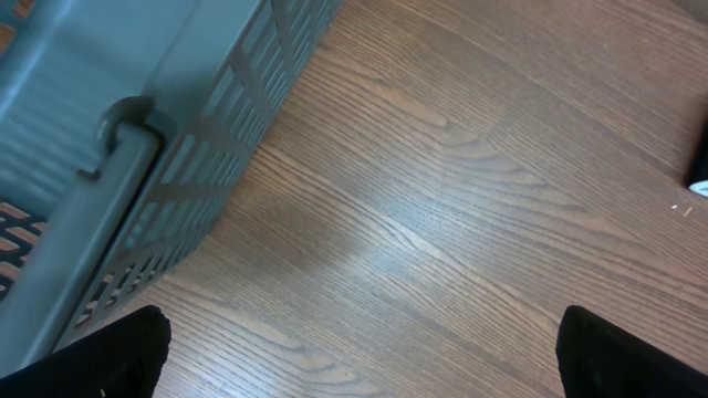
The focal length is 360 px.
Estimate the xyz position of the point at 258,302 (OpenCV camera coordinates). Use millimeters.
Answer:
(-102, 106, 374)

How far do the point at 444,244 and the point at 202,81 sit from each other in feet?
1.054

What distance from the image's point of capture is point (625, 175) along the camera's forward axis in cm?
40.2

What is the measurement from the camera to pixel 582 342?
8.6 cm

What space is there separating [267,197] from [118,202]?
27.6 cm

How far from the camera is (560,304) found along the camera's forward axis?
1.299 ft

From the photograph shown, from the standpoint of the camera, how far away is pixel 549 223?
0.396 meters

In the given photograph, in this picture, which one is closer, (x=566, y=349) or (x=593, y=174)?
(x=566, y=349)

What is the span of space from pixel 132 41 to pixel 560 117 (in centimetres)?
45.0

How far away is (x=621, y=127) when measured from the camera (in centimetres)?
40.2

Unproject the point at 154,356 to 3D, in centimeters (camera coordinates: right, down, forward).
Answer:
(-5.1, 4.0, 9.0)

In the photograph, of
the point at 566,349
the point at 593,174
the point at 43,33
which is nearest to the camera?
the point at 566,349

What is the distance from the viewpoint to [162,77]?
110 millimetres

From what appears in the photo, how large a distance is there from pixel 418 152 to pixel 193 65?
0.981 feet

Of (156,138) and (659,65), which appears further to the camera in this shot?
(659,65)

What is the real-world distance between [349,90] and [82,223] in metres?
0.317

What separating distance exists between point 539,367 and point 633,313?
0.125 metres

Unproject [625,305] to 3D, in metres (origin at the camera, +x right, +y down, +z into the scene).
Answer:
(0.304, 0.119, 0.401)

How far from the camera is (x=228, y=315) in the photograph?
0.372 meters

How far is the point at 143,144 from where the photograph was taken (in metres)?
0.100

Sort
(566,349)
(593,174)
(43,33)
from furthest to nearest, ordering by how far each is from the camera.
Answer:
(593,174)
(43,33)
(566,349)

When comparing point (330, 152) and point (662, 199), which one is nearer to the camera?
point (330, 152)

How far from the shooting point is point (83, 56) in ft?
1.108
